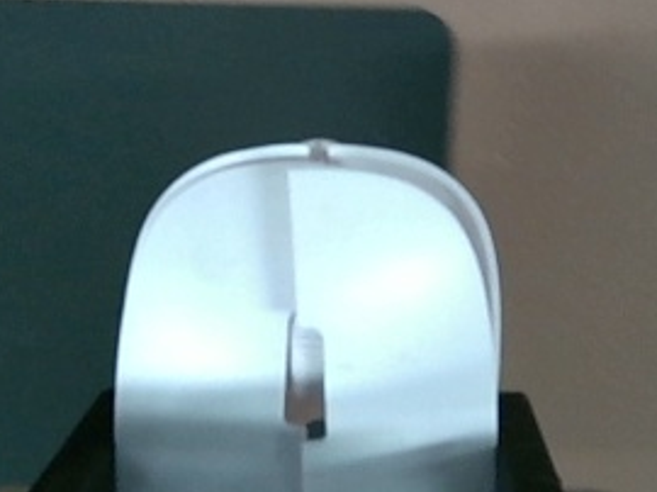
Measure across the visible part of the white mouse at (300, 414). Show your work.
Real size ≈ 5.7 cm
Edges: (115, 414), (495, 414)
Apparent size = 495 - 115 = 380 px
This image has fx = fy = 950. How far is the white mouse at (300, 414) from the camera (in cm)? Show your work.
Distance = focal length · real size / apparent size = 950 · 5.7 / 380 = 14.2 cm
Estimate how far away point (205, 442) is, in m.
0.140
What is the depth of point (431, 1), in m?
0.231
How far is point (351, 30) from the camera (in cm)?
23.3
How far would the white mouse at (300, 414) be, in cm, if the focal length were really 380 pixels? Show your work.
Distance = focal length · real size / apparent size = 380 · 5.7 / 380 = 5.7 cm
